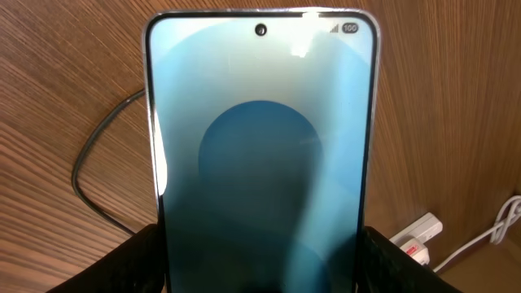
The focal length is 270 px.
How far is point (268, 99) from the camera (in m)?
0.075
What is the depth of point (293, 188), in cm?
8.2
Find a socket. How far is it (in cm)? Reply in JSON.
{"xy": [426, 228], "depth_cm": 48.0}
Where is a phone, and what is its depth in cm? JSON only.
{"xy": [261, 76], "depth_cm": 7.3}
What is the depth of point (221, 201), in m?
0.082
